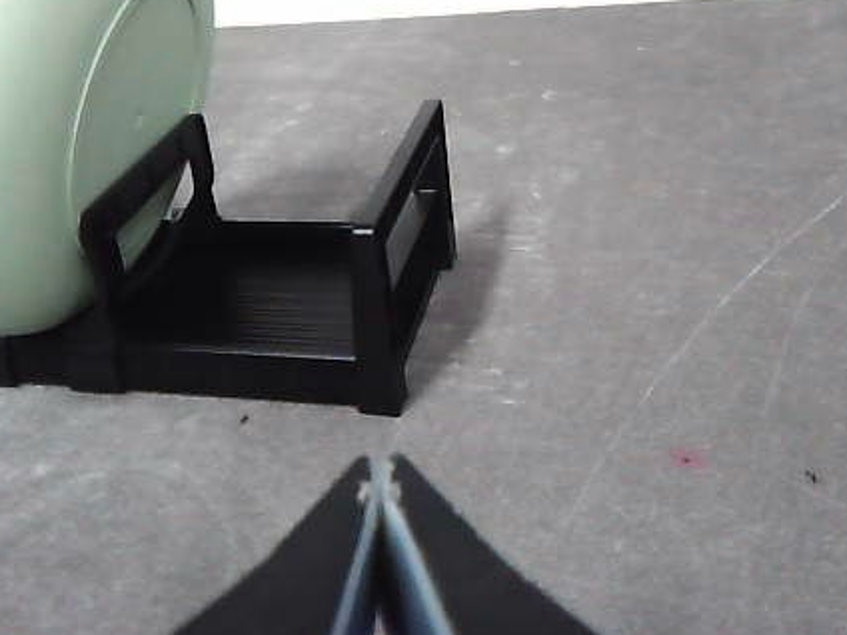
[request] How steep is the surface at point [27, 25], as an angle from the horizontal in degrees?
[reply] 89°
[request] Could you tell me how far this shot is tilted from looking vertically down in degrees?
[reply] 56°
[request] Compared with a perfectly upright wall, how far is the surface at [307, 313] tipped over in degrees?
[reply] 90°
